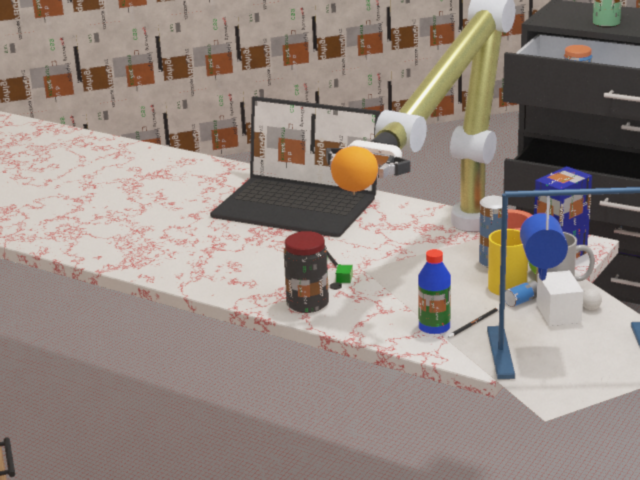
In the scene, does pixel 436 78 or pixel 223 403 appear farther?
pixel 223 403

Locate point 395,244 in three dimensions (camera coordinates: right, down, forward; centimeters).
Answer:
(15.2, 0.9, 261.2)

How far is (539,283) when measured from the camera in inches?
91.88

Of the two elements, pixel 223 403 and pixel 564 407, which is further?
pixel 223 403

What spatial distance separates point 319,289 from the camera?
2355mm

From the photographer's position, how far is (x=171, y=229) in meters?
2.71

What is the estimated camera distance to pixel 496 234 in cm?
241.3

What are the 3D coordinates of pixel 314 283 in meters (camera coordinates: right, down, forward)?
(-0.010, 0.079, 2.344)

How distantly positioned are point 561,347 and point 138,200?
3.484 ft

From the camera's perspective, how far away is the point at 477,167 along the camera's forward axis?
260.1cm

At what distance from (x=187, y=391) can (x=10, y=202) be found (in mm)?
838

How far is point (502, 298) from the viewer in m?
2.16

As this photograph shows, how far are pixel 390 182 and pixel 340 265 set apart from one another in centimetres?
218.1

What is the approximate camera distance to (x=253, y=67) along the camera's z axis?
189.84 inches

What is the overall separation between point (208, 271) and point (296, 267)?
273 millimetres

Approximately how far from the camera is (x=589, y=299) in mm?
2322

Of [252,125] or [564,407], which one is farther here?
[252,125]
